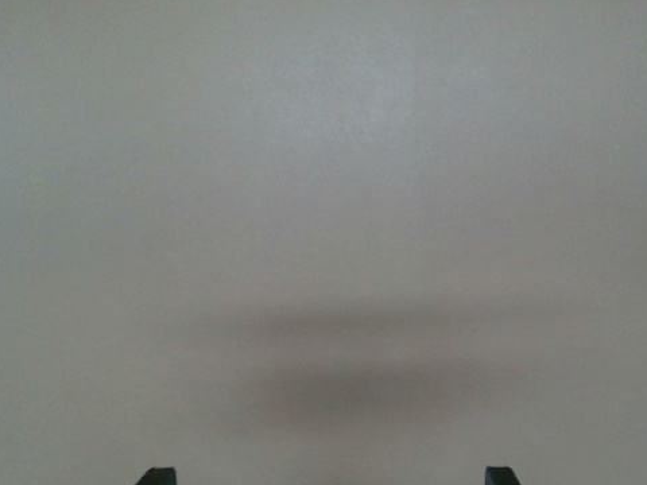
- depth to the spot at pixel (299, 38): 57.7 centimetres
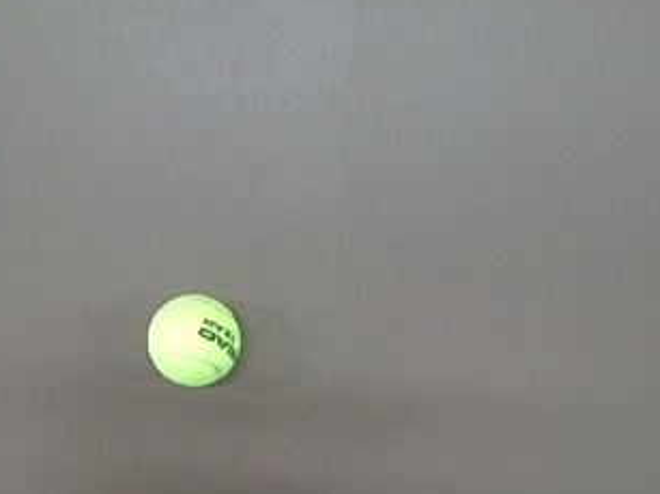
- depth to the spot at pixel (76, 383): 61.5 centimetres
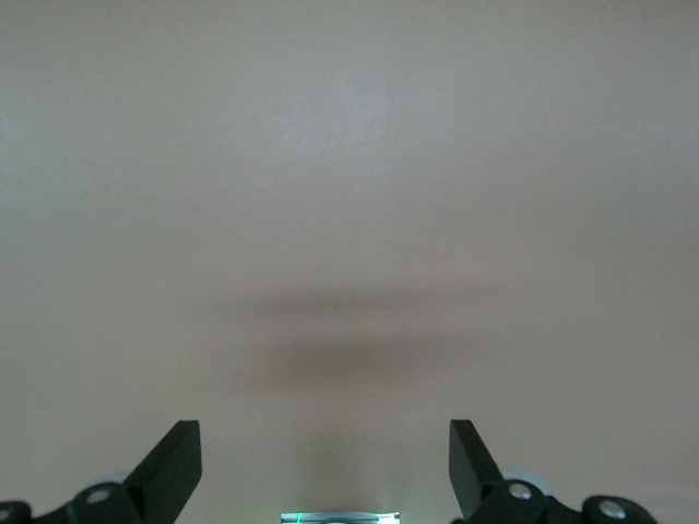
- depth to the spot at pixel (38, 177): 59.1 centimetres
